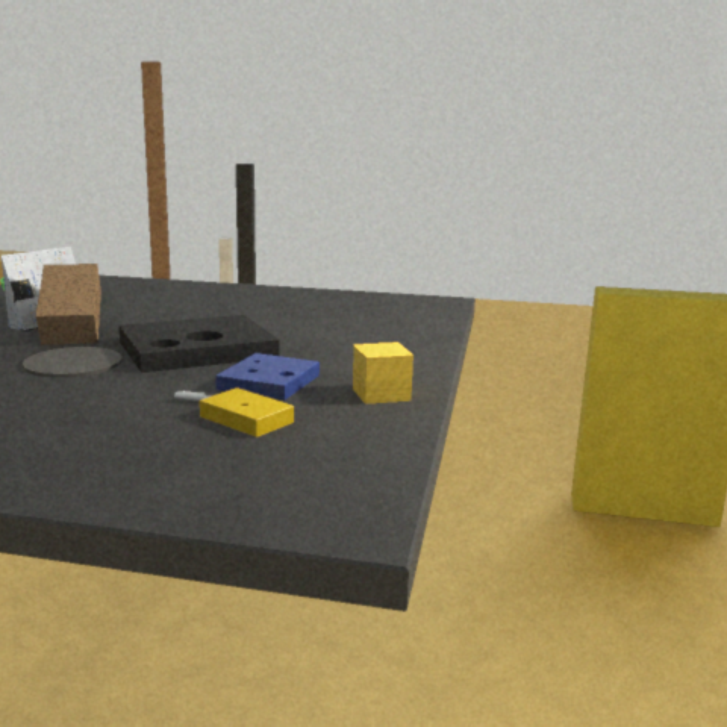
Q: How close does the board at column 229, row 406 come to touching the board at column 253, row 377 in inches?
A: 1.0 inches.
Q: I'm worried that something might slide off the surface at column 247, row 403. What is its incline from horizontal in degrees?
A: 0°.
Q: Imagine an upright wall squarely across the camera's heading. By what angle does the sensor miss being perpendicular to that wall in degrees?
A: 73°.
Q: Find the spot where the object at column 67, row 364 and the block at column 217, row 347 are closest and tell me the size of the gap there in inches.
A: 0.4 inches.
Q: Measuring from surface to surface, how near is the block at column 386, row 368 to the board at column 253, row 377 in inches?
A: 1.8 inches.
